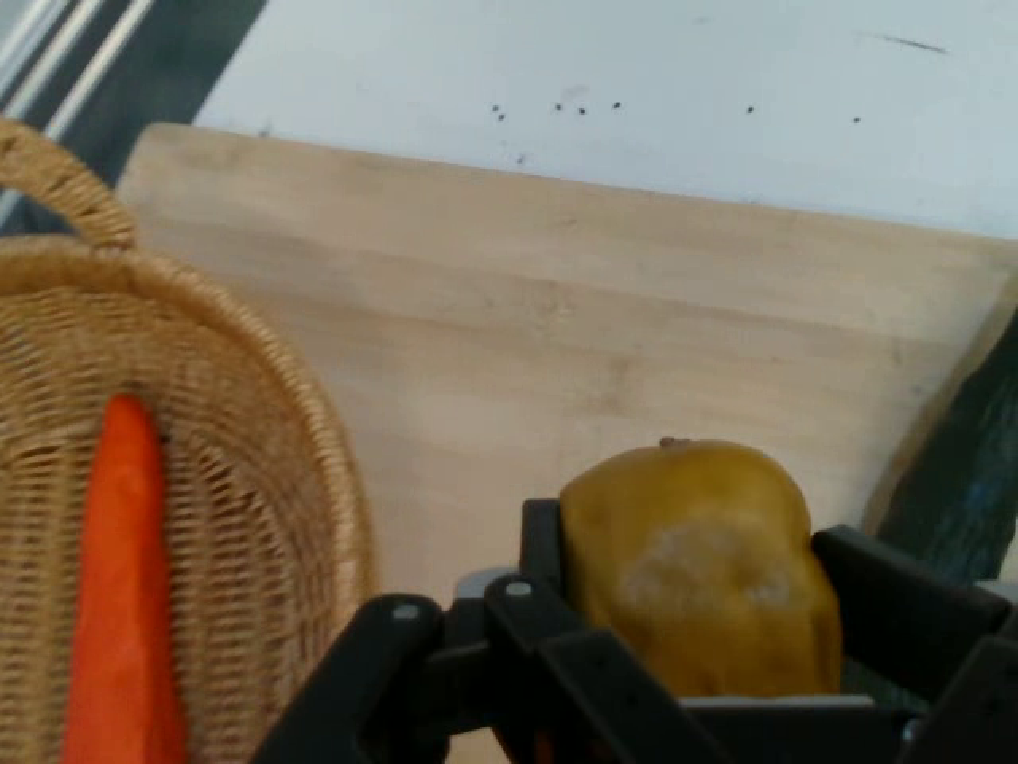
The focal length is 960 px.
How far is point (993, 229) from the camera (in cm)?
36.3
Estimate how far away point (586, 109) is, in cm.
42.2
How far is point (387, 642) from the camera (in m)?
0.124
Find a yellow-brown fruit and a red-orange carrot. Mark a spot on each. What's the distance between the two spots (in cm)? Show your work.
Yellow-brown fruit: at (702, 567), depth ≈ 15.1 cm
Red-orange carrot: at (121, 589), depth ≈ 32.7 cm
Gap across the image ≈ 16.6 cm
Depth gap = 32.7 − 15.1 = 17.6 cm
Total distance = √(gap across the image² + depth gap²) = √(16.6² + 17.6²) = 24.2 cm
